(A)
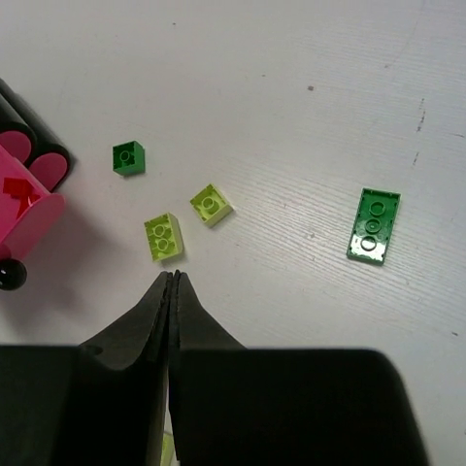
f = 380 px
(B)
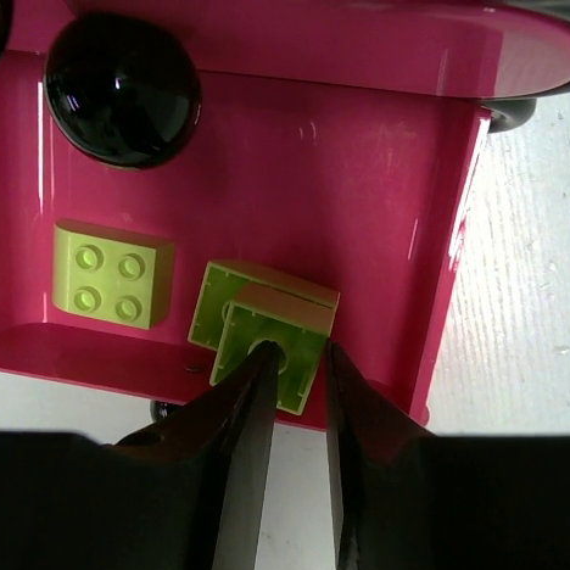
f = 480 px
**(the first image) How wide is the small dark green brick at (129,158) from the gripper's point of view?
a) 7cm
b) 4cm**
b

